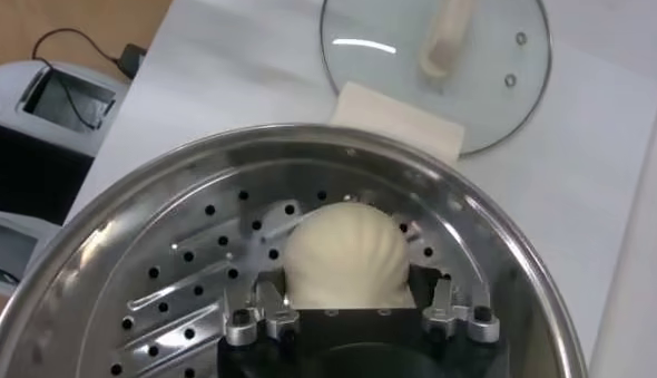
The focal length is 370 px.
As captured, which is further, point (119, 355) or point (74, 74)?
point (74, 74)

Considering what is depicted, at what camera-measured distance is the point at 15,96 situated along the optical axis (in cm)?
86.6

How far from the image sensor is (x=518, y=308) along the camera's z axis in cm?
23.7

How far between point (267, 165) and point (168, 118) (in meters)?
0.209

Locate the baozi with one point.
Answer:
[346, 255]

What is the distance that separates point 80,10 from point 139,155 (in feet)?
3.432

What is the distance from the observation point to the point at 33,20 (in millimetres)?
1118

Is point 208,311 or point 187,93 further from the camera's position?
point 187,93

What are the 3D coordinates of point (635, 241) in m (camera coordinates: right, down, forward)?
(0.350, 0.060, 0.410)

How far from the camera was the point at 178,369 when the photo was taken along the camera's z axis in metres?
0.236

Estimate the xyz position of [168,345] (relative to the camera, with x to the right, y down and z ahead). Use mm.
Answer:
(-104, 101, 237)

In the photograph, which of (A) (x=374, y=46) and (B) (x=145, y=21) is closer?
(A) (x=374, y=46)

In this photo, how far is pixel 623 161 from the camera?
0.437 m

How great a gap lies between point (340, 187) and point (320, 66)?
217mm

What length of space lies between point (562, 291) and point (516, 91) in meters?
0.237

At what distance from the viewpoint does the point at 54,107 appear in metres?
0.925

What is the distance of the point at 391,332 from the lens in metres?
0.149

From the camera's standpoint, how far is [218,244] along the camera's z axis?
248 mm

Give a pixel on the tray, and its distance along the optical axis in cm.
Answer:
(186,301), 24.2 cm
